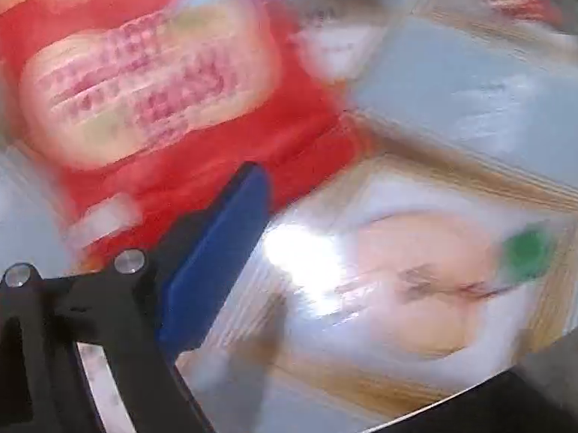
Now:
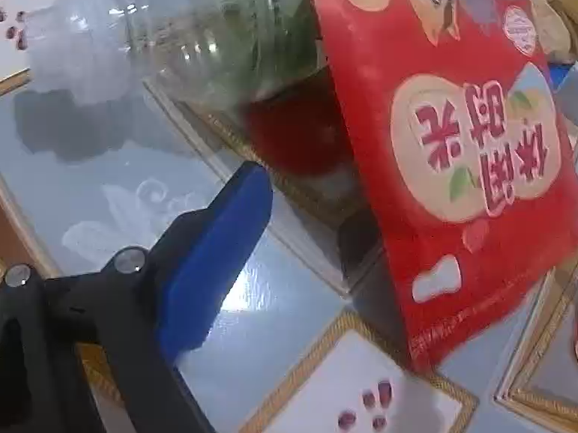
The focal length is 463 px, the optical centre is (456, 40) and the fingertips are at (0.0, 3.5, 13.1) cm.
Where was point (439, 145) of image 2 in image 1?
[77, 99]
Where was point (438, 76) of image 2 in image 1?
[74, 36]
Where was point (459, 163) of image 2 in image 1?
[105, 108]
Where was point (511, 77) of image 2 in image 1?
[165, 4]
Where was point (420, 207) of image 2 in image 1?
[67, 158]
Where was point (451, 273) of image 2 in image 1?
[118, 214]
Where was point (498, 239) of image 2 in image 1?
[175, 172]
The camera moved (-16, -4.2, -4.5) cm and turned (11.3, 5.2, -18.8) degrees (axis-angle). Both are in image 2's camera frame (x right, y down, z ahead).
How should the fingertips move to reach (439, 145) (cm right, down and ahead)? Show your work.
Match in image 1: (77, 99)
Lens distortion: too large to triangulate
Depth by eye ≈ 16.7 cm
Right of the camera = (x - centre x) × depth / focal length = (439 - 456) × 16.7 / 463 = -0.6 cm
Down from the camera = (y - centre y) × depth / focal length = (145 - 40) × 16.7 / 463 = 3.8 cm
From the fingertips = (right, down, depth) - fingertips = (-0.6, 3.8, 16.7) - (0.0, 3.5, 13.1) = (-0.6, 0.3, 3.6) cm
Is that point where the fingertips would close? no
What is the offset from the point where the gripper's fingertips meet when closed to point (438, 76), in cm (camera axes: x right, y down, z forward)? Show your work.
Match in image 1: (74, 36)
Lens distortion: too large to triangulate
Depth by eye ≈ 17.7 cm
Right of the camera = (x - centre x) × depth / focal length = (438 - 456) × 17.7 / 463 = -0.7 cm
Down from the camera = (y - centre y) × depth / focal length = (76 - 40) × 17.7 / 463 = 1.4 cm
From the fingertips = (right, down, depth) - fingertips = (-0.7, 1.4, 17.7) - (0.0, 3.5, 13.1) = (-0.7, -2.1, 4.6) cm
Is that point where the fingertips would close? no
